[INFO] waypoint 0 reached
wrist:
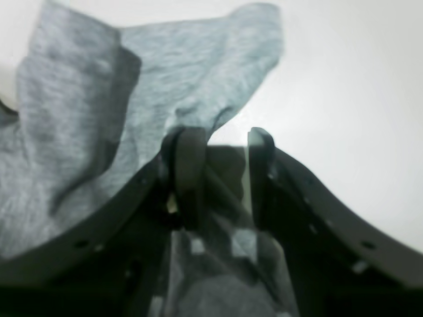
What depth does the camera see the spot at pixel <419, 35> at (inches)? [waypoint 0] 4.5in
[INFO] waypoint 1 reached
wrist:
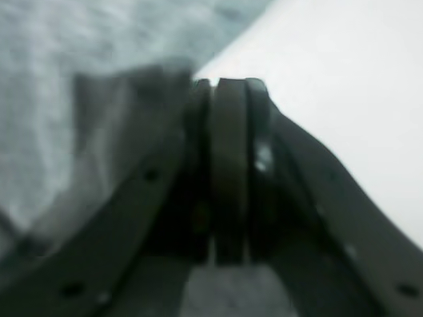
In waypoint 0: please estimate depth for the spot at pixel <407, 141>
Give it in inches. 4.6in
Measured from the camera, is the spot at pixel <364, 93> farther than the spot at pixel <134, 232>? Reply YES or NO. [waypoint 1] YES
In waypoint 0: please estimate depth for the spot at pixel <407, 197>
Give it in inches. 4.7in
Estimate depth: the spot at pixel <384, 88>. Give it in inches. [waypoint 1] 5.7in
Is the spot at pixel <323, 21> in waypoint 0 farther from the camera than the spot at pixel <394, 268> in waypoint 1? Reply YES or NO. YES
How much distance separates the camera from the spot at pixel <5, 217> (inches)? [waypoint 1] 5.6in
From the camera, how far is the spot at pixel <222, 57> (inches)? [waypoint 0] 4.5in
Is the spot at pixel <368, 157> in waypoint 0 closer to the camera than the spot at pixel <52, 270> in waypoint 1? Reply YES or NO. NO
